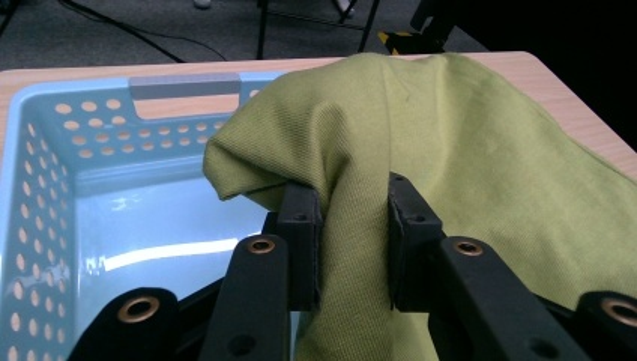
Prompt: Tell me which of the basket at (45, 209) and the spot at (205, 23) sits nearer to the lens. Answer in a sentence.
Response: Between the basket at (45, 209) and the spot at (205, 23), the one more in the foreground is the basket at (45, 209).

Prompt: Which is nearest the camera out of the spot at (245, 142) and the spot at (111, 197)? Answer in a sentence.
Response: The nearer to the camera, of the spot at (245, 142) and the spot at (111, 197), is the spot at (245, 142).

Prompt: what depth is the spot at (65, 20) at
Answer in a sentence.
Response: The depth at the spot at (65, 20) is 51.9 inches.

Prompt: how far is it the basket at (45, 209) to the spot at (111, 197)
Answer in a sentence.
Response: The direct distance between the basket at (45, 209) and the spot at (111, 197) works out to 2.3 inches.

